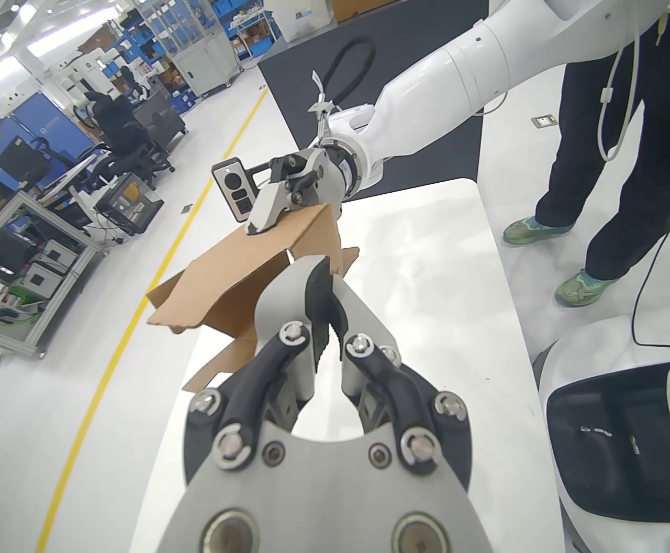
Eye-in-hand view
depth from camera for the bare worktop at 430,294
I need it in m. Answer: 0.41
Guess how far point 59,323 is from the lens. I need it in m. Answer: 2.21
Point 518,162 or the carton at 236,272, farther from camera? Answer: point 518,162
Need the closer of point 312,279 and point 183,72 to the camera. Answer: point 312,279
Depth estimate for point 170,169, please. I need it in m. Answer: 3.21
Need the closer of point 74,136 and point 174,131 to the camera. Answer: point 174,131
